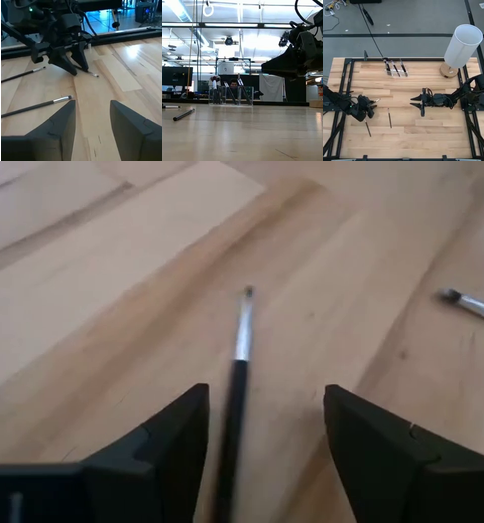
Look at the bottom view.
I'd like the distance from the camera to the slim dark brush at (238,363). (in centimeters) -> It's 12.2 cm away.
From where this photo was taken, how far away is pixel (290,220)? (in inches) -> The depth is 6.7 in.
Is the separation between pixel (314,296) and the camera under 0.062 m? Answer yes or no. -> No.
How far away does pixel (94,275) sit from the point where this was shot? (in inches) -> It's 5.3 in away.
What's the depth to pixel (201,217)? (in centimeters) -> Looks like 16.2 cm.
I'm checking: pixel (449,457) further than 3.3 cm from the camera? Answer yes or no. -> Yes.
